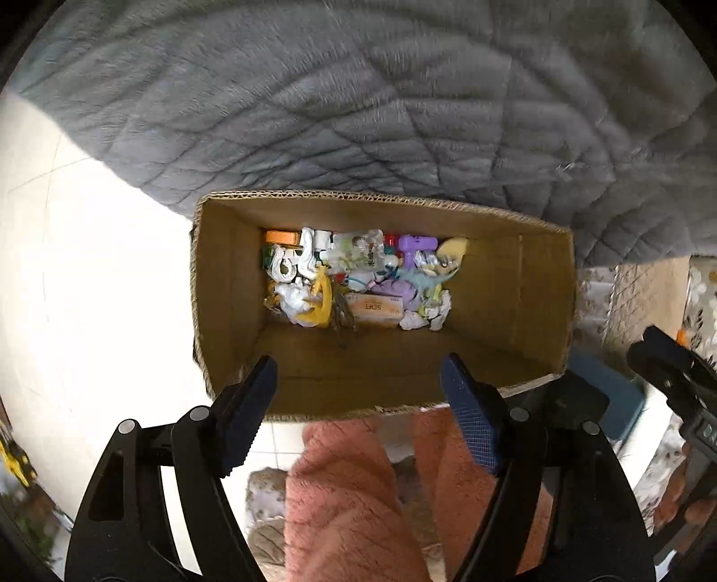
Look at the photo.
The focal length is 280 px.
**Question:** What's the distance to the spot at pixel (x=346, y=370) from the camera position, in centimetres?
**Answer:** Around 32.4 centimetres.

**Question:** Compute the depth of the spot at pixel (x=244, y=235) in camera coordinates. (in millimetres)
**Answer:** Around 321 millimetres.

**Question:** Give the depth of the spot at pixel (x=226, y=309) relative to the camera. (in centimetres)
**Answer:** Around 25.7 centimetres.

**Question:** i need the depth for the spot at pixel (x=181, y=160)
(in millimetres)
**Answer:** Around 146 millimetres.

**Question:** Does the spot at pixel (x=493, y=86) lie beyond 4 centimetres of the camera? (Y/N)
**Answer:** Y.

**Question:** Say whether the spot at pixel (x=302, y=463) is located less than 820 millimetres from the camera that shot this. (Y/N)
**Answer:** Y.

